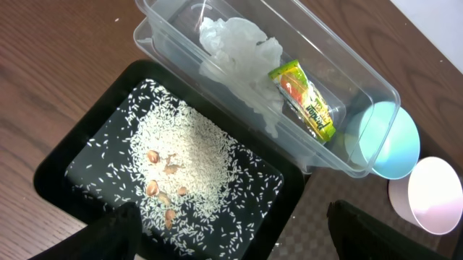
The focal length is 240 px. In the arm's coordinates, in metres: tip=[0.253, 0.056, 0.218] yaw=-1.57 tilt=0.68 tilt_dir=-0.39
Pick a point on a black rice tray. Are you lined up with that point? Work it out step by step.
Black rice tray: at (145, 154)
Going straight down, the gripper lands at: (180, 181)
Error right in the image ≈ -0.045 m
Error up in the image ≈ 0.035 m
Image right, in the arm's axes = (cos(yaw), sin(yaw)) = (cos(-1.57), sin(-1.57)) = (0.001, -1.000)
Image up, in the arm's axes = (-sin(yaw), cos(yaw)) = (1.000, 0.001)
Move = error right × image right + error up × image up = -0.045 × (0.001, -1.000) + 0.035 × (1.000, 0.001) = (0.035, 0.045) m
New position = tip + move = (0.253, 0.056) + (0.035, 0.045) = (0.288, 0.101) m
Length of the move = √(0.035² + 0.045²) = 0.057 m
Lined up (within 0.02 m)? 0.057 ≥ 0.02, so no
